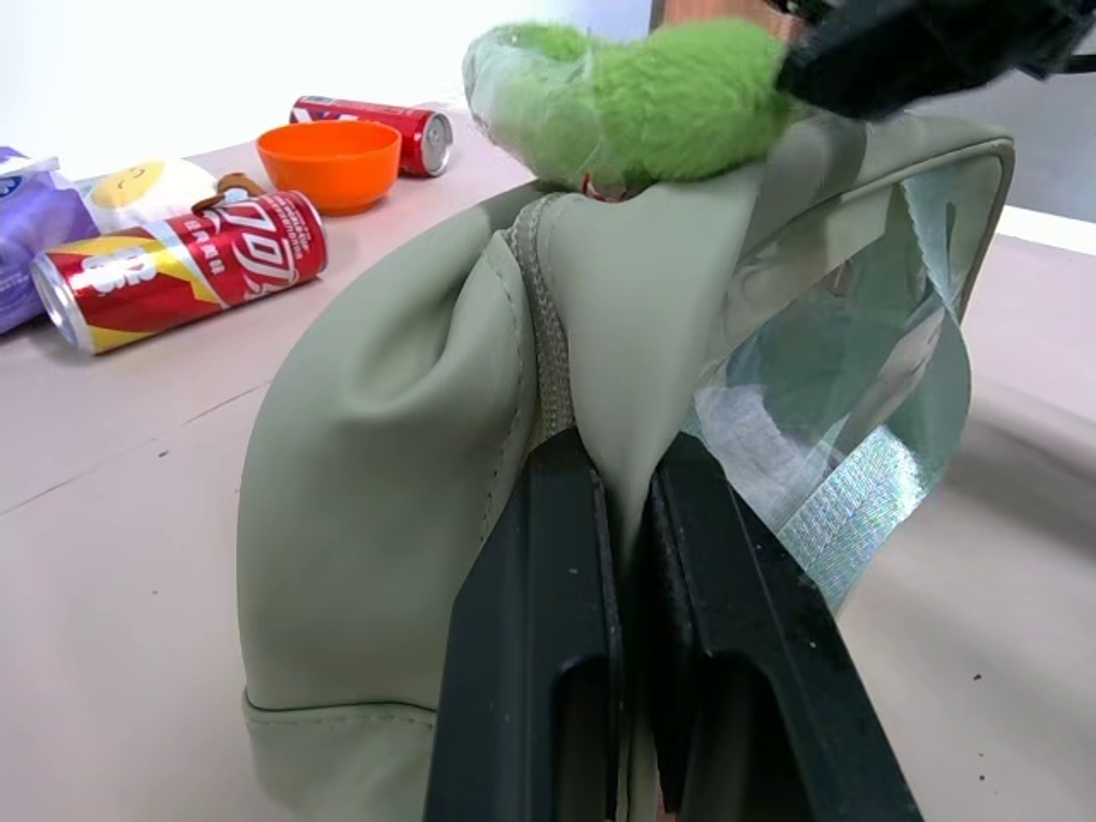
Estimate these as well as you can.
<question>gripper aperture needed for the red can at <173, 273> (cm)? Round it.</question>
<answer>5 centimetres</answer>
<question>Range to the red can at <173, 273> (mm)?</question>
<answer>343 millimetres</answer>
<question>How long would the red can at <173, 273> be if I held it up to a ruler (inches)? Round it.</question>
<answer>6 inches</answer>
